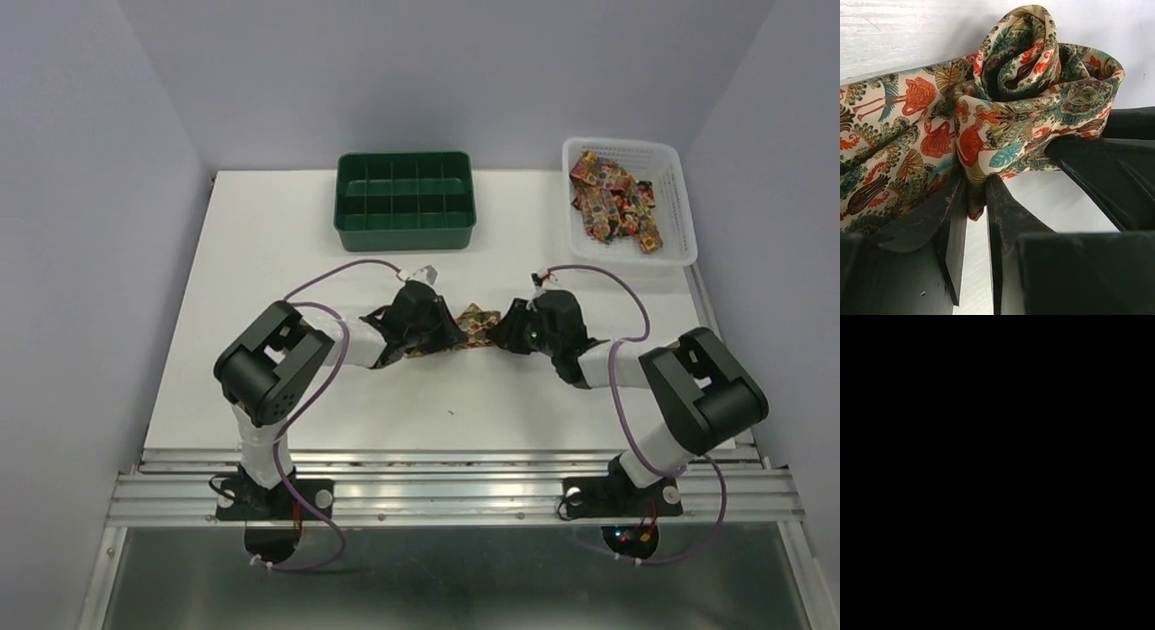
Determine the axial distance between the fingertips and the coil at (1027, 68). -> 29 millimeters
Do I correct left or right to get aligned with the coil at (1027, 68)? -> right
